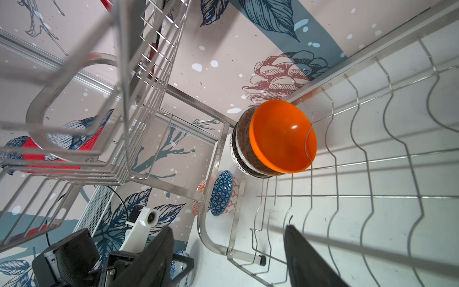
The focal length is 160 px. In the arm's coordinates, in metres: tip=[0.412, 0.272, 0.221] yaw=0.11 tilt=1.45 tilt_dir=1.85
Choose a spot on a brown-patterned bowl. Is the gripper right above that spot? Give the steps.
Brown-patterned bowl: pixel (244, 129)
Going straight down, the gripper lands at: (384, 284)
Gap right in the picture ≈ -0.023 m
Gap up in the picture ≈ 0.169 m
Picture right, in the arm's axes = (cos(yaw), sin(yaw)) = (cos(0.11), sin(0.11)) = (0.994, 0.110)
Picture up, in the arm's axes = (-sin(yaw), cos(yaw)) = (-0.110, 0.994)
Move = gap right × picture right + gap up × picture up = -0.023 × (0.994, 0.110) + 0.169 × (-0.110, 0.994) = (-0.041, 0.165) m
Target = tip + move = (0.412, 0.272) + (-0.041, 0.165) = (0.371, 0.437) m
Length of the move = √((-0.041)² + 0.165²) = 0.170 m
Lined up (within 0.02 m)? 0.170 ≥ 0.02, so no
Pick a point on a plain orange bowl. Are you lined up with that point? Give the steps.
Plain orange bowl: pixel (282, 136)
Going straight down, the gripper lands at: (384, 284)
Gap right in the picture ≈ 0.001 m
Gap up in the picture ≈ 0.175 m
Picture right, in the arm's axes = (cos(yaw), sin(yaw)) = (cos(0.11), sin(0.11)) = (0.994, 0.110)
Picture up, in the arm's axes = (-sin(yaw), cos(yaw)) = (-0.110, 0.994)
Move = gap right × picture right + gap up × picture up = 0.001 × (0.994, 0.110) + 0.175 × (-0.110, 0.994) = (-0.018, 0.174) m
Target = tip + move = (0.412, 0.272) + (-0.018, 0.174) = (0.394, 0.446) m
Length of the move = √((-0.018)² + 0.174²) = 0.175 m
Lined up (within 0.02 m)? 0.175 ≥ 0.02, so no
